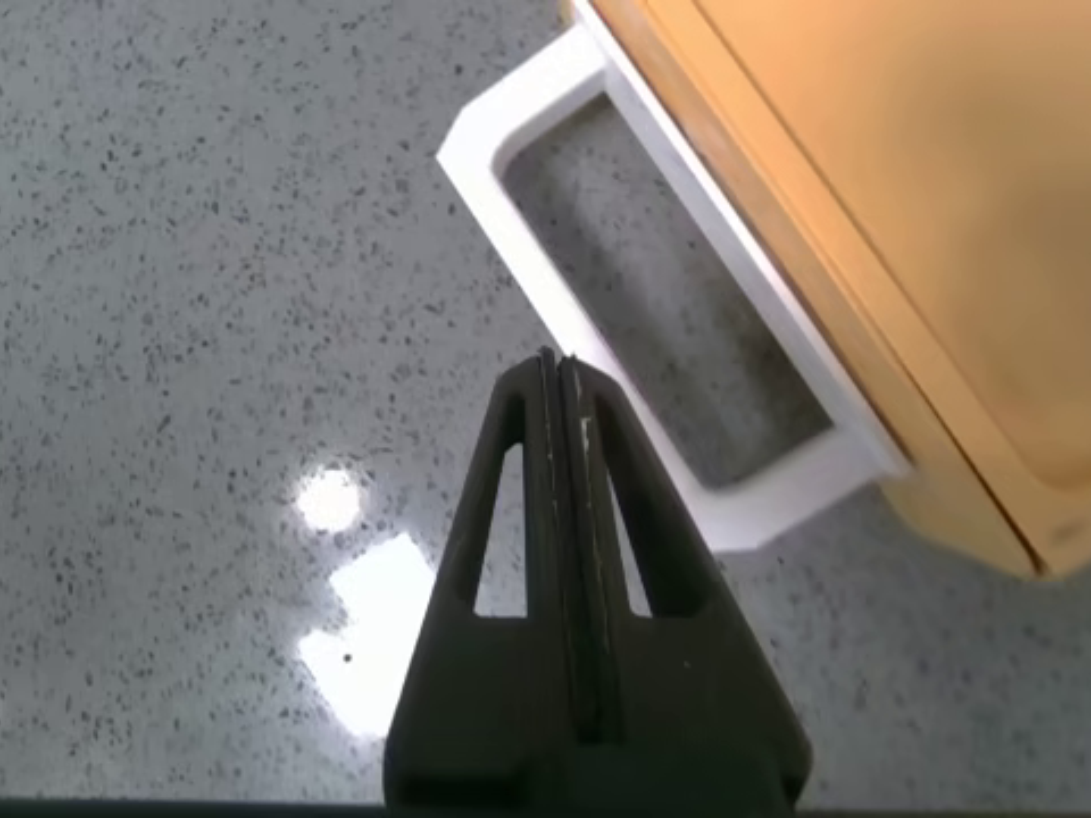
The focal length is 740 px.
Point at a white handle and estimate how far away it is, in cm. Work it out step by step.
Position in the image: (742, 512)
Endpoints: (506, 77), (812, 515)
Size in the image = √((812 − 506)² + (515 − 77)²) = 534 px
Real size ≈ 14.4 cm
Distance = focal length × real size ÷ size in the image = 740 × 14.4 ÷ 534 = 20.0 cm
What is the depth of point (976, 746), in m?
0.23
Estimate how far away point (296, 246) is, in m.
0.26
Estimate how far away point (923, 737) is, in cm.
22.7
